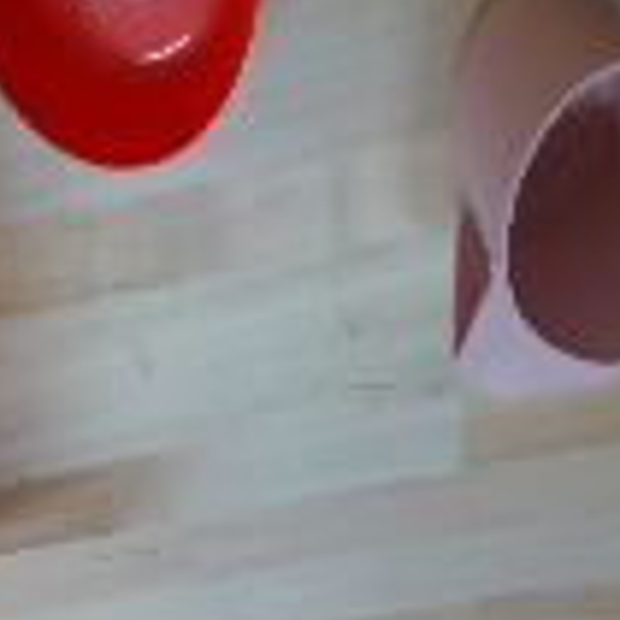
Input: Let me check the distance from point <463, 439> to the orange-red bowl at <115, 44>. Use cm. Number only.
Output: 22.2
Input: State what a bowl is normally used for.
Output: A bowl is normally used for holding food such as soup or cereal.
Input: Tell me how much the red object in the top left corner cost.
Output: I can't tell its price from a photo.
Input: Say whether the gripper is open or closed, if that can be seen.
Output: I can't tell for sure, because the photo doesn't clearly show the gripper's fingers.
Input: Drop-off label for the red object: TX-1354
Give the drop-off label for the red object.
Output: The drop-off label for the red object is TX-1354.
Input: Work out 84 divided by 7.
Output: 84 divided by 7 is 12.
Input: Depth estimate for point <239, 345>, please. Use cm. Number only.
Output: 36.1
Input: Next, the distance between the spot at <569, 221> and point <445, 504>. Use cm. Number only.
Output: 13.7
